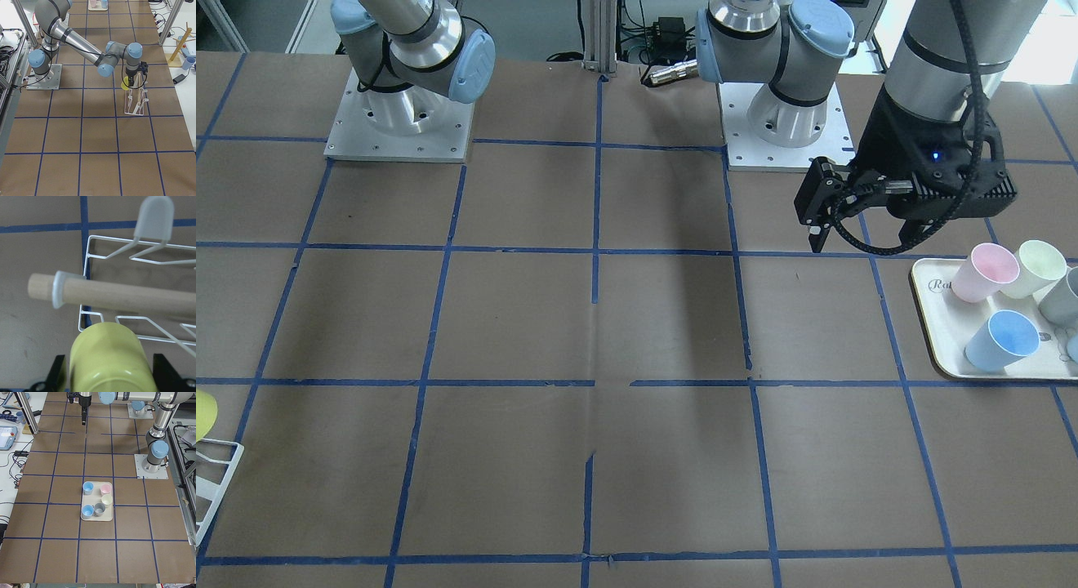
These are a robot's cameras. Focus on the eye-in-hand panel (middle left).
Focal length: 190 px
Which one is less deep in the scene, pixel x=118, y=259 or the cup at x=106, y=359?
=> The cup at x=106, y=359, I think.
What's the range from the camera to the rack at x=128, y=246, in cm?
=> The camera is 26.2 cm from the rack at x=128, y=246.
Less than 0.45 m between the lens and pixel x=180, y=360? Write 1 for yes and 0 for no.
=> 1
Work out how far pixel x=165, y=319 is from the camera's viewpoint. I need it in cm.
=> 26.7 cm from the camera.
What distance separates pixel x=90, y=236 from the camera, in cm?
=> That's 25.4 cm.
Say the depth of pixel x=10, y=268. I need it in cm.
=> Roughly 27.1 cm.
